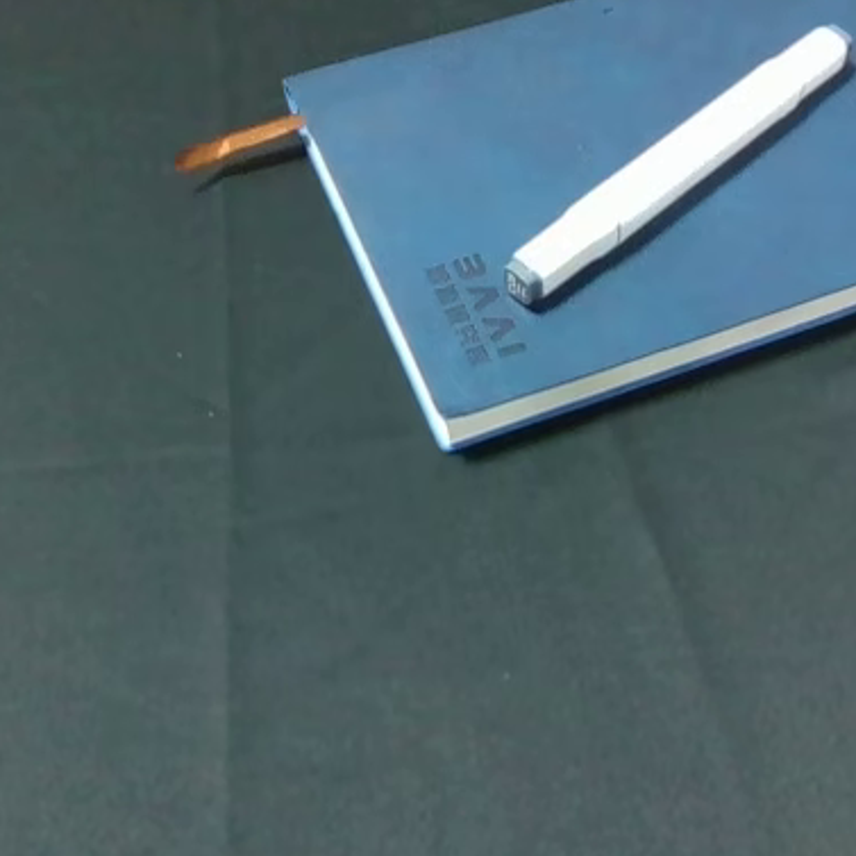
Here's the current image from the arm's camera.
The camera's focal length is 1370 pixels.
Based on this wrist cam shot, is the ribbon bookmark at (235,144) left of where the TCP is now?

Yep.

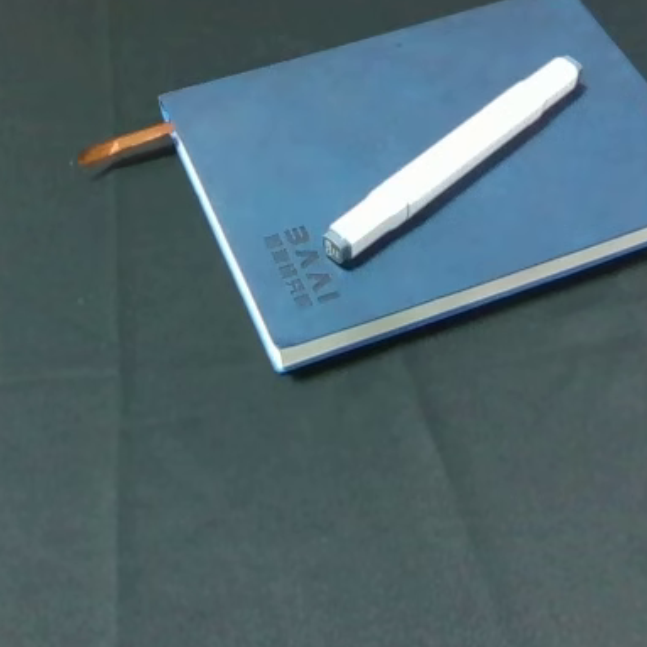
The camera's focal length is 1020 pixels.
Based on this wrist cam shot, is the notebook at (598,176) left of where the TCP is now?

Nope.

